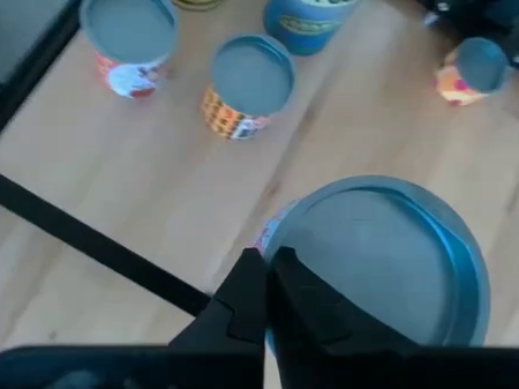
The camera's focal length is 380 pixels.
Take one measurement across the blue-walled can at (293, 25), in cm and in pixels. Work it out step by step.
True span ≈ 6.5 cm
Edges: (265, 25), (339, 25)
Apparent span = 339 − 265 = 74 px
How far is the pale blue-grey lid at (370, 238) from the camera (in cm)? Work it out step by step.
True span ≈ 5.9 cm
Edges: (301, 201), (488, 302)
Apparent span = √((488 − 301)² + (302 − 201)²) = 213 px
Depth = focal length × true span / apparent span = 380 × 5.9 / 213 = 10.5 cm
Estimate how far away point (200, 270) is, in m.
0.297
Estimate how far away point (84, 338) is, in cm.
31.5
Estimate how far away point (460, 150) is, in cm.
41.1
